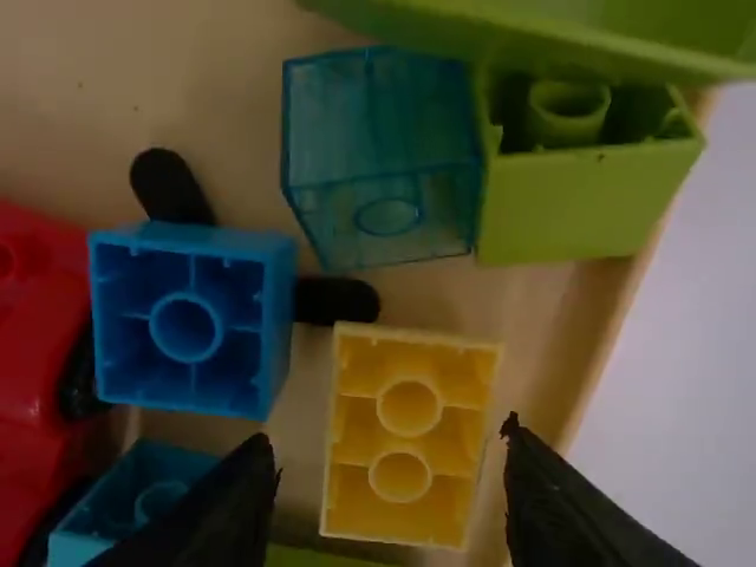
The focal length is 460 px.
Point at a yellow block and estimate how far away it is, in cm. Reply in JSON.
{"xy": [408, 438], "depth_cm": 9.4}
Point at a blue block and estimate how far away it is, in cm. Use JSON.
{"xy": [279, 330], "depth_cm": 9.0}
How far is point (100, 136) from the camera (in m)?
0.100
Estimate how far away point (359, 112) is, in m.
0.080
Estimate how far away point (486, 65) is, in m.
0.074
